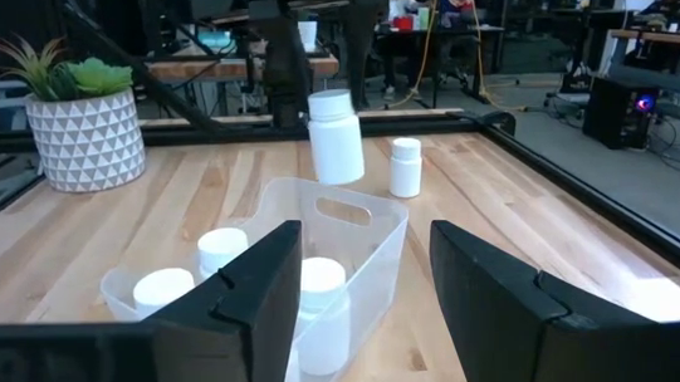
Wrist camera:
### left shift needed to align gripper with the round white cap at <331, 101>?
Yes.

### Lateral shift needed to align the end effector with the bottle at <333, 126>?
13mm to the left.

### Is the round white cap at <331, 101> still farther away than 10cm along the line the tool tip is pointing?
Yes.

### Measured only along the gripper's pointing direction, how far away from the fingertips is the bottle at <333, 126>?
207mm.

